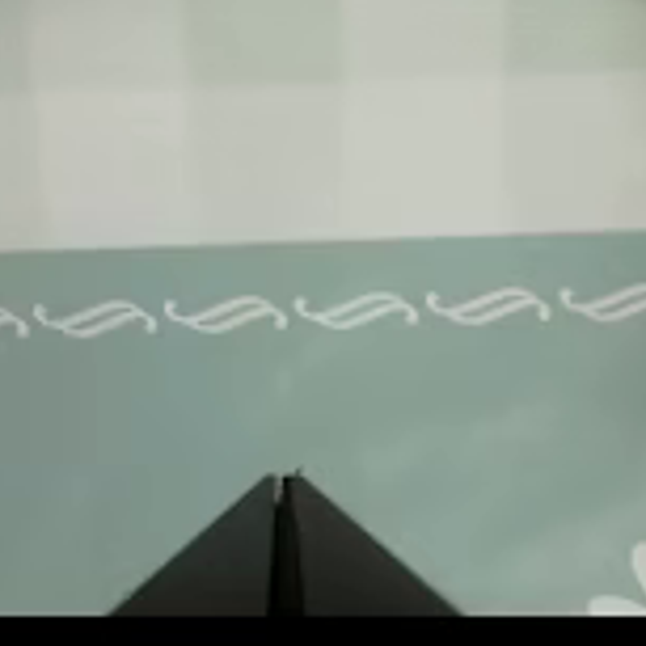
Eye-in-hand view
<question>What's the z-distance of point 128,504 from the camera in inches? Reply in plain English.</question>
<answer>11.3 inches.</answer>
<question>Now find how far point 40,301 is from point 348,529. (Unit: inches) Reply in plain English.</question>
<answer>About 5.5 inches apart.</answer>
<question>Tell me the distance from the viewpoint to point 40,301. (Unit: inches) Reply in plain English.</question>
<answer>Around 10.6 inches.</answer>
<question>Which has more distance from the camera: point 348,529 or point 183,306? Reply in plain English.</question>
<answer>I think point 183,306.</answer>
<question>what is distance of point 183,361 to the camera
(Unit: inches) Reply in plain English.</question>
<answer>10.8 inches, roughly.</answer>
